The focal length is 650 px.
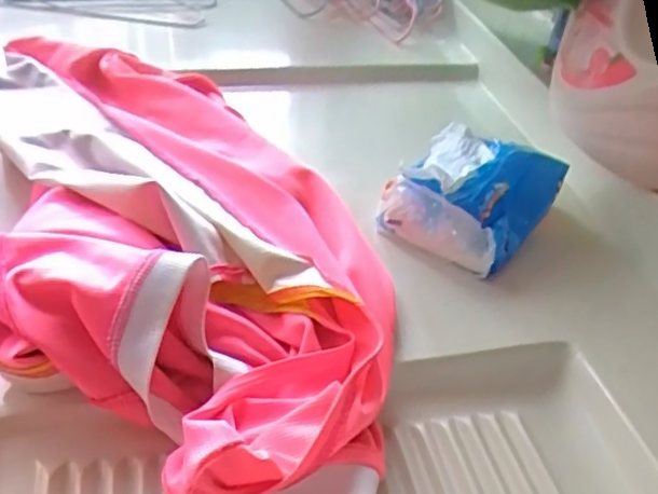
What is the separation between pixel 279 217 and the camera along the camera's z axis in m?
0.473

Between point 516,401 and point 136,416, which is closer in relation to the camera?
point 136,416

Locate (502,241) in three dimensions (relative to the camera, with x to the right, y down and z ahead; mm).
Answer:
(123, -4, 459)

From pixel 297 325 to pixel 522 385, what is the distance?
153 mm

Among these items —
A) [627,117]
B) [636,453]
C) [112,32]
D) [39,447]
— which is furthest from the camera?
[112,32]

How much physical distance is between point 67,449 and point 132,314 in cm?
8.3

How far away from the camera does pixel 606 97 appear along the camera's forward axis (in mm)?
494

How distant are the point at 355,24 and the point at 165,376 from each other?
1.707 feet

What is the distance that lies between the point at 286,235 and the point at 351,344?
122mm

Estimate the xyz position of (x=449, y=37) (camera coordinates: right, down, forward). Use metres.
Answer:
(0.144, -0.250, 0.774)

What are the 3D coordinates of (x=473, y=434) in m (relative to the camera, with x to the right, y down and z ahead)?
(0.088, 0.114, 0.395)

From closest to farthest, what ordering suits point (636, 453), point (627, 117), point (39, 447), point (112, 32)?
point (39, 447)
point (636, 453)
point (627, 117)
point (112, 32)

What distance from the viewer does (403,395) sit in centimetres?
40.4

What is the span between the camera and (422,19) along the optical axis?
2.588 feet

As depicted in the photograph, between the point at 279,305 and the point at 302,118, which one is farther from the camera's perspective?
the point at 302,118

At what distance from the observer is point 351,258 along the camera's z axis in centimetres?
44.0

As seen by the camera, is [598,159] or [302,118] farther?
[302,118]

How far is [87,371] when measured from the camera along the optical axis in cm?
34.8

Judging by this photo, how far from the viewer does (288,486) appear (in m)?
0.314

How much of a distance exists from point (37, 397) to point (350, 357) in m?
0.177

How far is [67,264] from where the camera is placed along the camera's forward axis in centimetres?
36.9

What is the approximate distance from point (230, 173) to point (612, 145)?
0.975 ft

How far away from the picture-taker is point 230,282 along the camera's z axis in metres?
0.412
